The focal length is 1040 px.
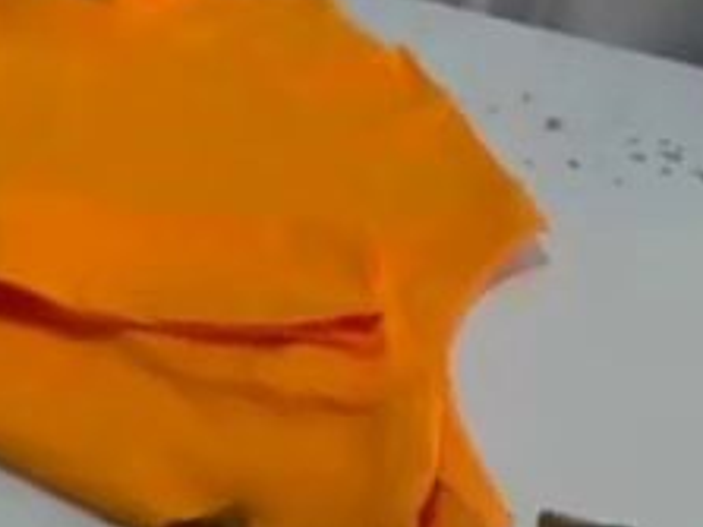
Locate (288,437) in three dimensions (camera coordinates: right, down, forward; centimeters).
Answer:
(-1.6, 4.3, 25.6)

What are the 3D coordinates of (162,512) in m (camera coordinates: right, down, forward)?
(-0.041, 0.054, 0.224)

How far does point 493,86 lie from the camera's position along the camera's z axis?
0.505 m

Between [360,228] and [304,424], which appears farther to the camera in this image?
[360,228]

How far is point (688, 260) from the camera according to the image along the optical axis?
38.4cm

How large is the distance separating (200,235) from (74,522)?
0.408ft

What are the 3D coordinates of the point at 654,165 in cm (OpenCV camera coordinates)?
(13.4, -4.3, 45.9)

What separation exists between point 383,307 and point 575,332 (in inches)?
2.57

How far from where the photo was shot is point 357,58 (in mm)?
490

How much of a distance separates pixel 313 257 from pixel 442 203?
0.072m

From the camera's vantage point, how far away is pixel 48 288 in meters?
0.282

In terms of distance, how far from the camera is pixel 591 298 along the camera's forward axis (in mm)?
345

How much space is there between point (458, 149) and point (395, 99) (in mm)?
54

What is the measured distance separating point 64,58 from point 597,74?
0.919 ft

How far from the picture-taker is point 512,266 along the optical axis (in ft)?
1.162

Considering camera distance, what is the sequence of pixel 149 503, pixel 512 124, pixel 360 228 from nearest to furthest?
pixel 149 503, pixel 360 228, pixel 512 124

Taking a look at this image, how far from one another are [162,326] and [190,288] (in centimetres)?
2.0

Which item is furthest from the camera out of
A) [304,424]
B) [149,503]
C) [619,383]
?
[619,383]

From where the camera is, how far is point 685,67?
0.591m

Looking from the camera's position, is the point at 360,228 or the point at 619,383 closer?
the point at 619,383

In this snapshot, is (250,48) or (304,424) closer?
(304,424)

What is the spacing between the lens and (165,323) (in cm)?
28.1

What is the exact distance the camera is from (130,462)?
9.34 inches
